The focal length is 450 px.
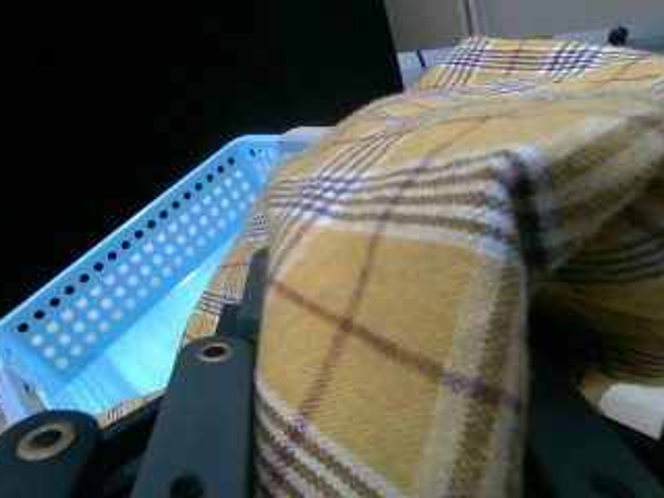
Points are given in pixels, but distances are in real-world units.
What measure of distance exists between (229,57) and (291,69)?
23.7 cm

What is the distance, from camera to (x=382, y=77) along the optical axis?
1.570 metres

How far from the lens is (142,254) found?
40.6 cm

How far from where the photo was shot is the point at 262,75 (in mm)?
1473

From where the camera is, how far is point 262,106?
1.487 m

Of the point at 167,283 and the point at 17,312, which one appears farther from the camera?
the point at 167,283

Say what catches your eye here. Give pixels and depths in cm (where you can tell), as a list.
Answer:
- basket (125, 301): 40.1 cm
- cloth (447, 289)

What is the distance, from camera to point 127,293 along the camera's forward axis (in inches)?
15.79

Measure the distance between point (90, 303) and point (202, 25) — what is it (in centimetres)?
115.8

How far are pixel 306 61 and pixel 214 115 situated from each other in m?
0.380

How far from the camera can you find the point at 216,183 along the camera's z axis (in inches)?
17.75

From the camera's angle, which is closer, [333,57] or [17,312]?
[17,312]

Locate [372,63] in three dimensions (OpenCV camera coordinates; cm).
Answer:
(13.3, -62.6, 153.3)

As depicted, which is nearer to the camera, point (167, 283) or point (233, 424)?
point (233, 424)

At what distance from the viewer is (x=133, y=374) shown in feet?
1.187

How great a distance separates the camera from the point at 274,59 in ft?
4.904

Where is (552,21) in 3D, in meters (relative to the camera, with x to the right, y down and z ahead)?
(0.725, -0.751, 1.545)

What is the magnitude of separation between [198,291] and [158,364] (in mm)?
81
